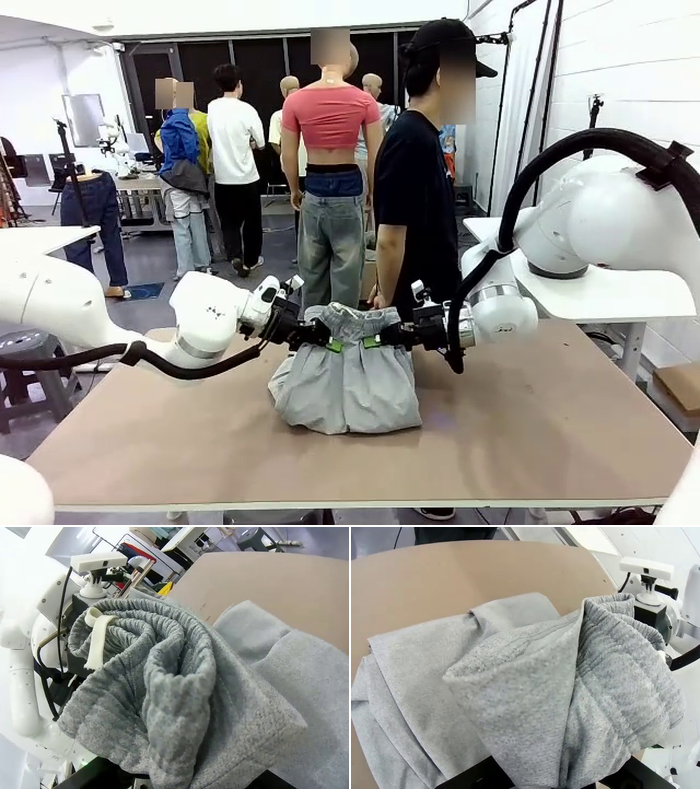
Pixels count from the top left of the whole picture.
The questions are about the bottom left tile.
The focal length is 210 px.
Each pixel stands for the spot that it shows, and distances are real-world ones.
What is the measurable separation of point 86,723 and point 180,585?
0.624 metres

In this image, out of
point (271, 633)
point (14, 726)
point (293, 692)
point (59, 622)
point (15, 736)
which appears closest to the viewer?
point (293, 692)

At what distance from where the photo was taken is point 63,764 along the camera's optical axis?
92.8 cm

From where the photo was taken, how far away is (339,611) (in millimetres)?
160

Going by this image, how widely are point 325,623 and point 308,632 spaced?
0.021 m

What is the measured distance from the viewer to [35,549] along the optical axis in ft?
9.091

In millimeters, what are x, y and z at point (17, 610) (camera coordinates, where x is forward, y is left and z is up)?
(3109, 3032, 939)

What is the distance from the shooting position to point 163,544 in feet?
11.230

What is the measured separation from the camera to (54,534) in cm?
279.6

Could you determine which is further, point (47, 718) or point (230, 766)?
point (47, 718)

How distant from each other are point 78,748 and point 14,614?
391.6 cm

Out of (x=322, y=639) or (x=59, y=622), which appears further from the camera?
(x=59, y=622)

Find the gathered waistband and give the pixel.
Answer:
(161,664)

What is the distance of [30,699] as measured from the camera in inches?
23.18

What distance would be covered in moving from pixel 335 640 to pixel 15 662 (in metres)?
0.905

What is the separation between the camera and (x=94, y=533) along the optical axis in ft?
12.206

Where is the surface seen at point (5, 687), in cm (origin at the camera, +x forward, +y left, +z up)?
(248.6, 268.2, -45.5)

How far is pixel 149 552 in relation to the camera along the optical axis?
3.677 m
